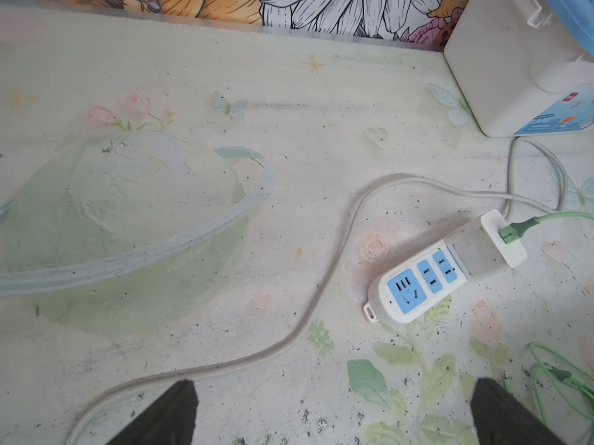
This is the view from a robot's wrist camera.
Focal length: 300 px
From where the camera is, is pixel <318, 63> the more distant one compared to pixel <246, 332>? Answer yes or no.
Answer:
Yes.
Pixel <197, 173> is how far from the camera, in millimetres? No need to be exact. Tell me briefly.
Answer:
From where the picture was taken, pixel <197, 173> is about 343 millimeters away.
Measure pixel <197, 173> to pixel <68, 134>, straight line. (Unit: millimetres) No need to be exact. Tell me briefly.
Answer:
A straight line from pixel <197, 173> to pixel <68, 134> would be 126 millimeters long.
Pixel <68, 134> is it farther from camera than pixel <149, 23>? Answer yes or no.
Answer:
No.
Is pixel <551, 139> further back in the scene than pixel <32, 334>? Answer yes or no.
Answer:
Yes.
